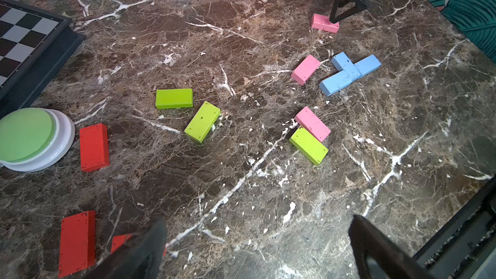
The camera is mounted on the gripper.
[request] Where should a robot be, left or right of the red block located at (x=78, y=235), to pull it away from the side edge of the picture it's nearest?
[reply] Right.
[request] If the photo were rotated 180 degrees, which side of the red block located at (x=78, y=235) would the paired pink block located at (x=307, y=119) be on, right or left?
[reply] Left.
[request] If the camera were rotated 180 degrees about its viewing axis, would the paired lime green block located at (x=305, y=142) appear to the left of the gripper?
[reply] Yes.
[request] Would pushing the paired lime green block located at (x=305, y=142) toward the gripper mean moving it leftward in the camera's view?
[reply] Yes.
